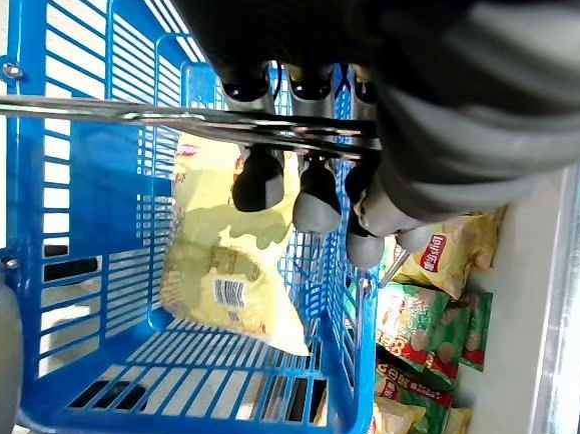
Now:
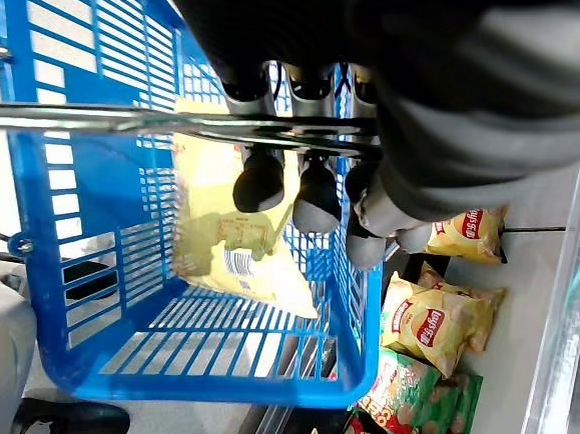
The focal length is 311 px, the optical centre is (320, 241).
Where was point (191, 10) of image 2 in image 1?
on the gripper
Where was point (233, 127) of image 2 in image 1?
moved
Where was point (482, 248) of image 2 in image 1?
hidden
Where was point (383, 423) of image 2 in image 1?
[398, 352]
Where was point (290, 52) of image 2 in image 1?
on the gripper
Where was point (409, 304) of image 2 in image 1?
hidden
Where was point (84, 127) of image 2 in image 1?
moved
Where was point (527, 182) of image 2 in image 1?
on the gripper
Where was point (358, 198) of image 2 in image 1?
on the gripper
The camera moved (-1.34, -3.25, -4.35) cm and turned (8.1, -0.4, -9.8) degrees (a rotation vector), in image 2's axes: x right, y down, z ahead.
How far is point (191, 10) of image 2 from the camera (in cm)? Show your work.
Same point in image 1: it moves with the camera, so can't triangulate
Depth by eye ≈ 6.6 cm
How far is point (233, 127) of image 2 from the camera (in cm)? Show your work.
Same point in image 1: it moved, so can't triangulate
Depth by eye ≈ 11.1 cm
